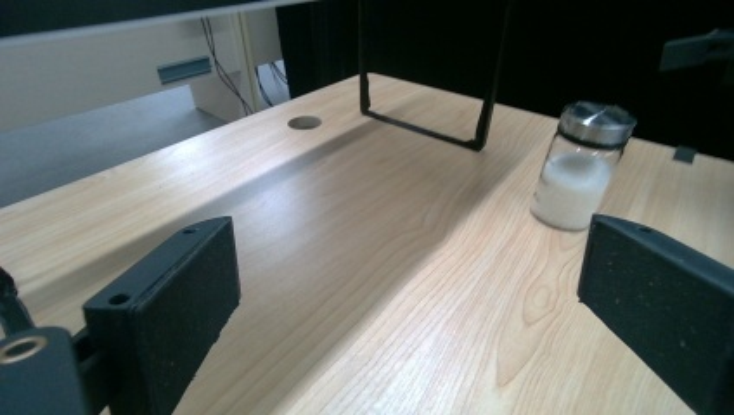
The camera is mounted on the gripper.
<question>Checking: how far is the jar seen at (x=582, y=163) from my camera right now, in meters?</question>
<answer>0.331 metres</answer>
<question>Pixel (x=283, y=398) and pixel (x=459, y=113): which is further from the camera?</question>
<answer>pixel (x=459, y=113)</answer>
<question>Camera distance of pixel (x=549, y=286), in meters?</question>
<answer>0.305 metres</answer>
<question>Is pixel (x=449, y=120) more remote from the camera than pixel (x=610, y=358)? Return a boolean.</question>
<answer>true</answer>
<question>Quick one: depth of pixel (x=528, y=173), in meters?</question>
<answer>0.449 metres</answer>
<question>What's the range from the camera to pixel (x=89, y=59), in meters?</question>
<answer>1.280 metres</answer>
